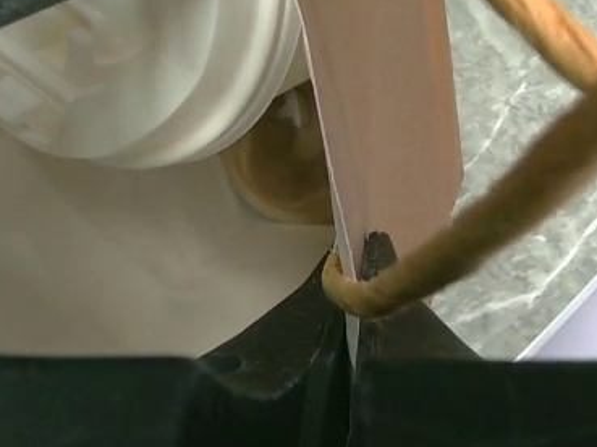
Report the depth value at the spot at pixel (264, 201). 32.2 cm
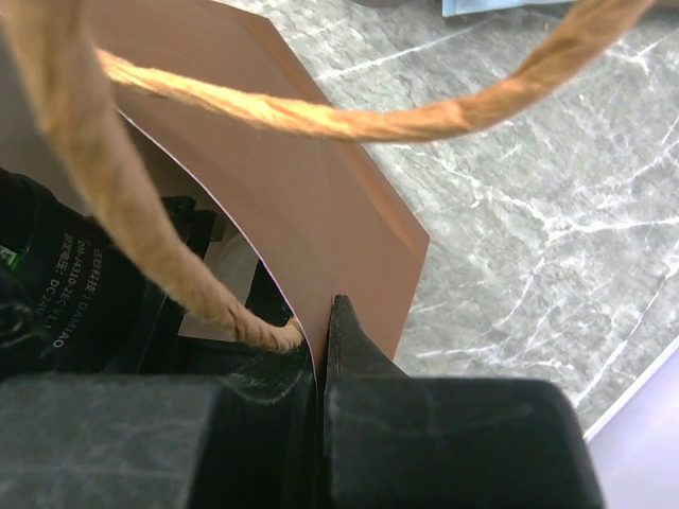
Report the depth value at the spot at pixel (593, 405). 43.2 cm
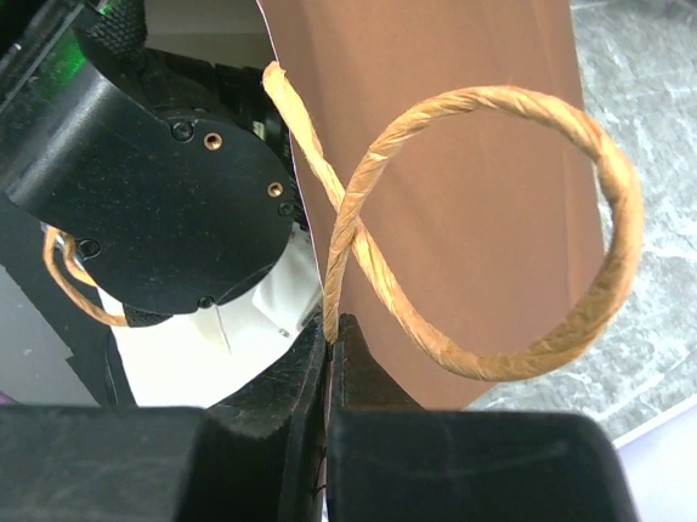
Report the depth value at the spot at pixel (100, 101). 10.6 cm
